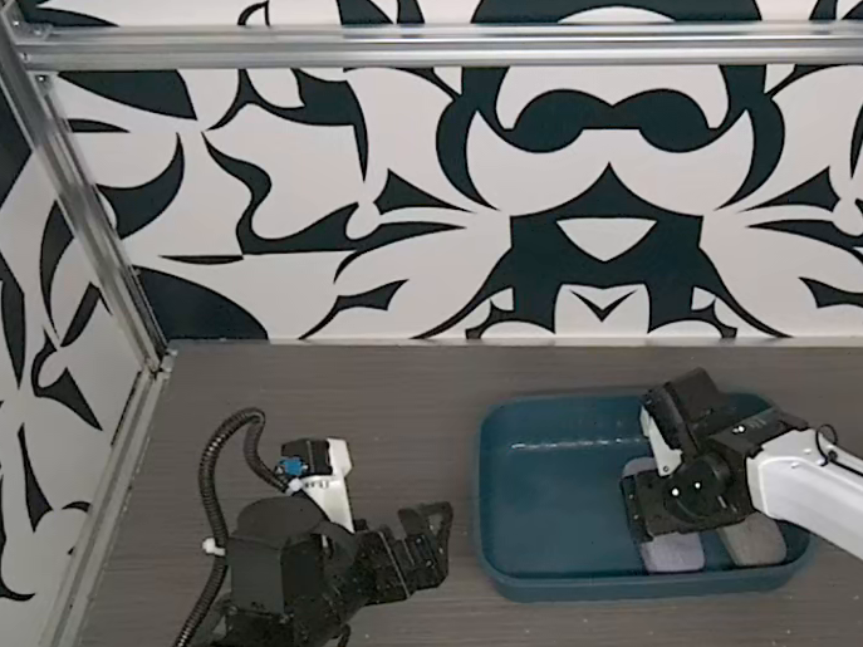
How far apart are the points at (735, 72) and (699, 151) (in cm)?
9.6
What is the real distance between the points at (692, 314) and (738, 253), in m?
0.107
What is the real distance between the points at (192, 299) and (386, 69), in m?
0.424
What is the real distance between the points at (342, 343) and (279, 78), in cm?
36.0
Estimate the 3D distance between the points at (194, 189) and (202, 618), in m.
0.624
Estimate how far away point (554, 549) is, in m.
1.006
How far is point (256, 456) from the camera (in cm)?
70.7
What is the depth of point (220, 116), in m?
1.018
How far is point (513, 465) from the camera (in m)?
1.094
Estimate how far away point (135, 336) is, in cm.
122.2
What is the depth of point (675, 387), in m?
0.822
